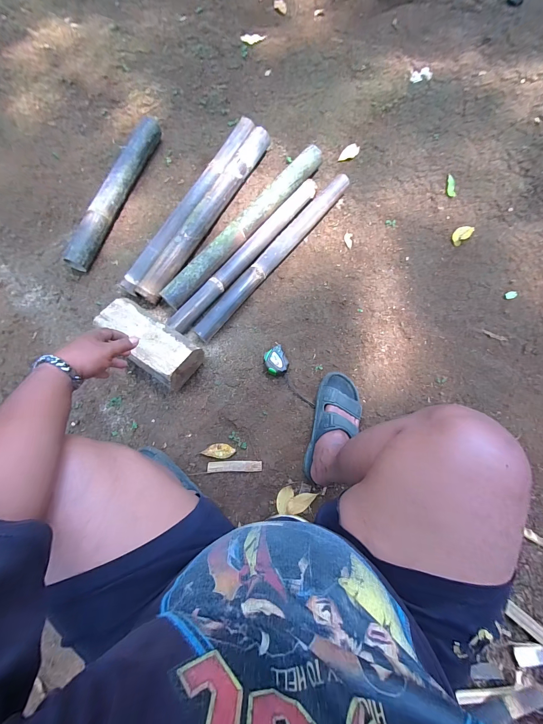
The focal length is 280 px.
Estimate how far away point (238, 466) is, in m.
0.760
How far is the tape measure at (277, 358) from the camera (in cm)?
81.6
